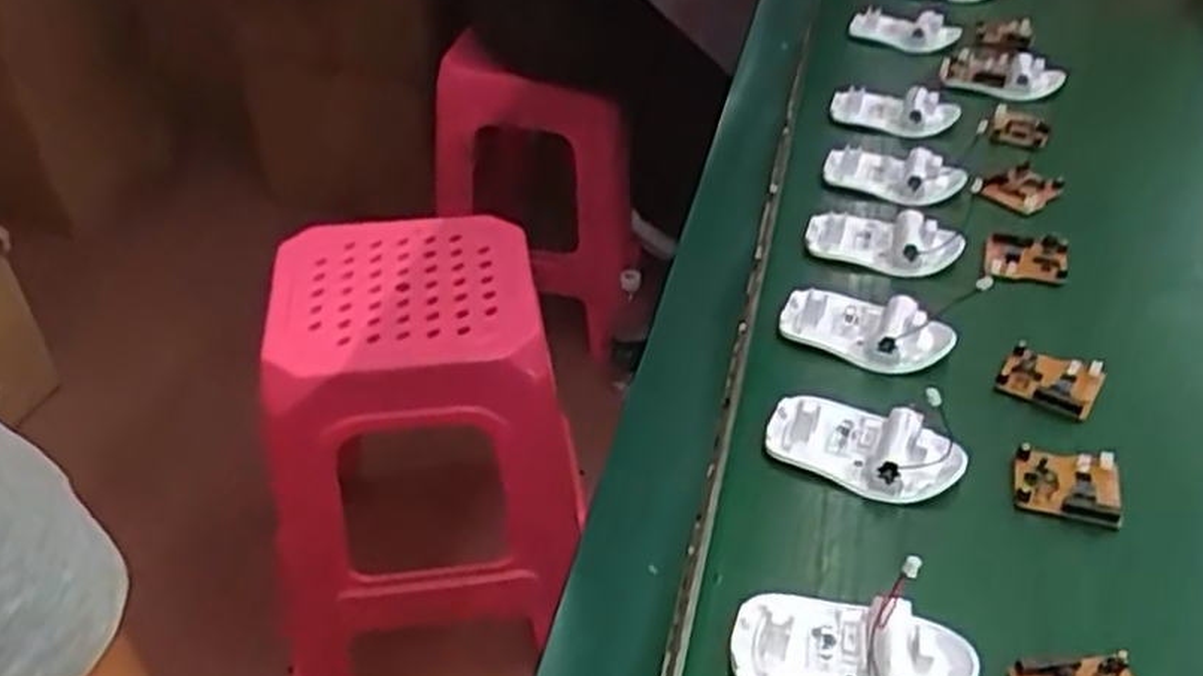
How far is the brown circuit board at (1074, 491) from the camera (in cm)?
50.7
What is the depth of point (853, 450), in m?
0.508
